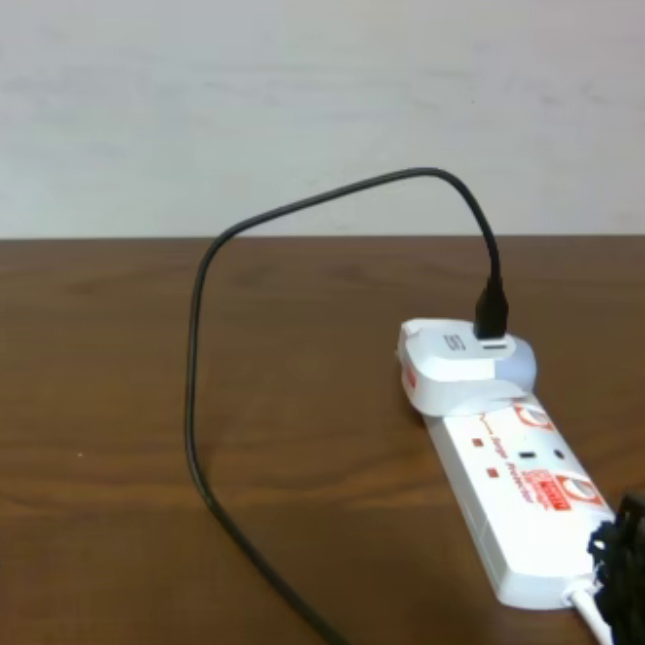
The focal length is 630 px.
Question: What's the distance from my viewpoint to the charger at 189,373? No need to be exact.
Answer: About 41 centimeters.

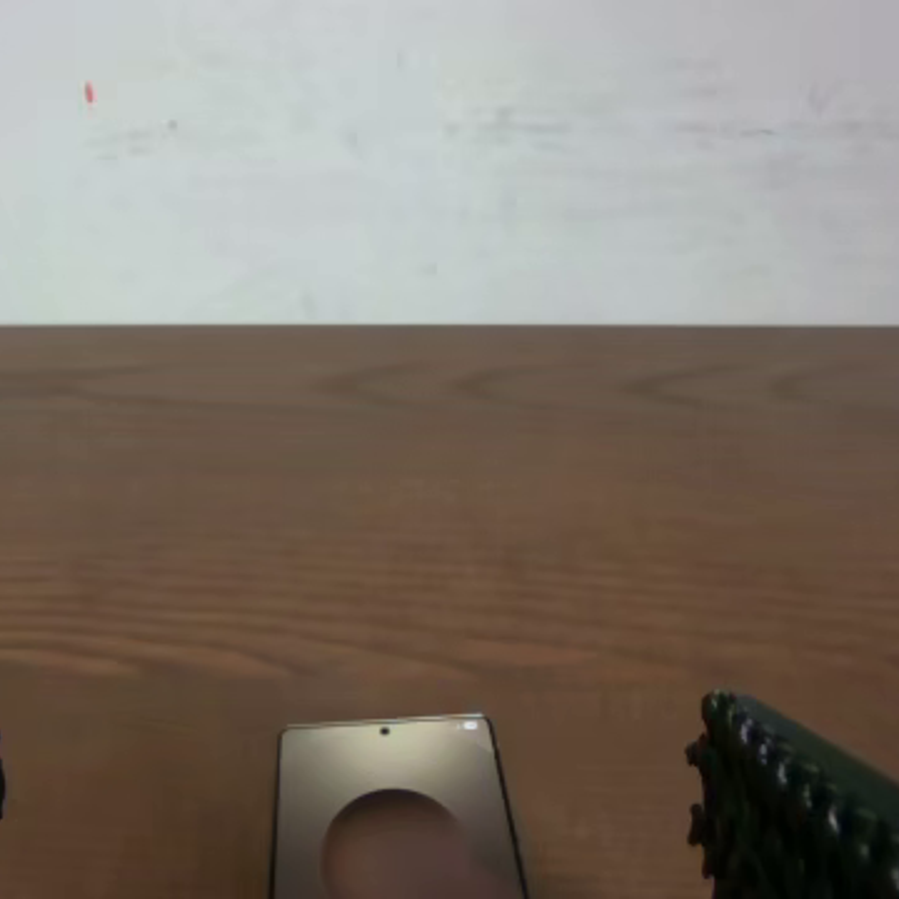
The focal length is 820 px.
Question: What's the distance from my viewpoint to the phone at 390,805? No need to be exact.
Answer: About 27 centimeters.

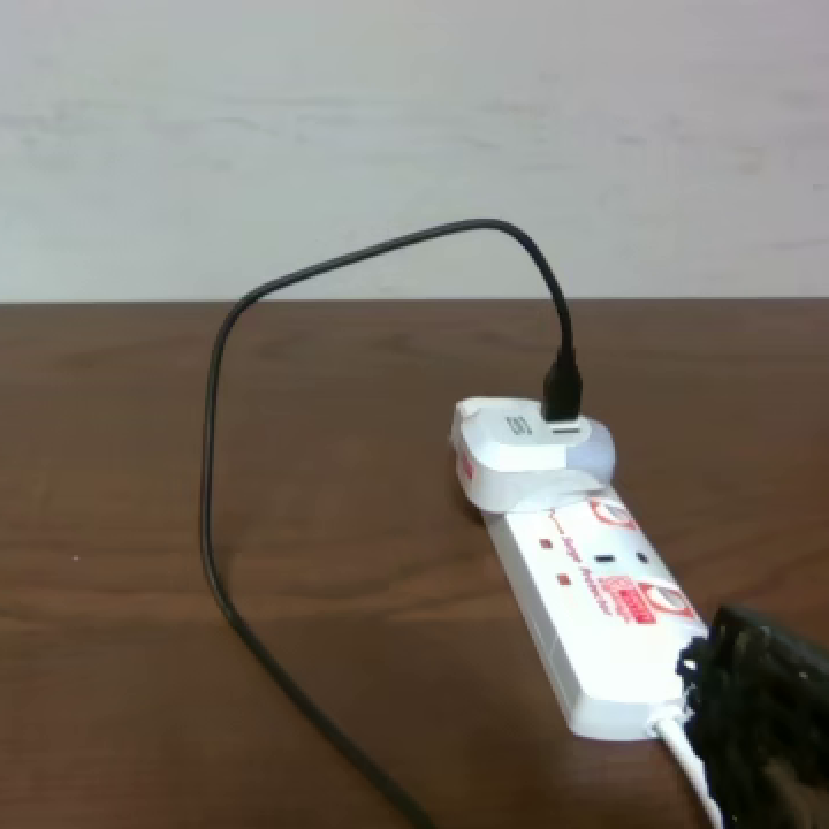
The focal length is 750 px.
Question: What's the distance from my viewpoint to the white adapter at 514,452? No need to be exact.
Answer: About 34 centimeters.

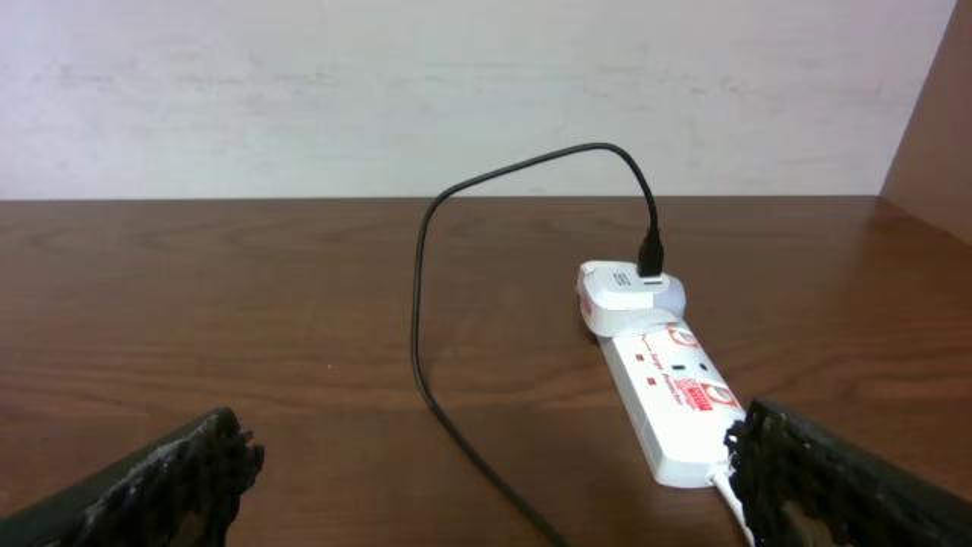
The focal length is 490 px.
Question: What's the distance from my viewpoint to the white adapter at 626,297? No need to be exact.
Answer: About 34 centimeters.

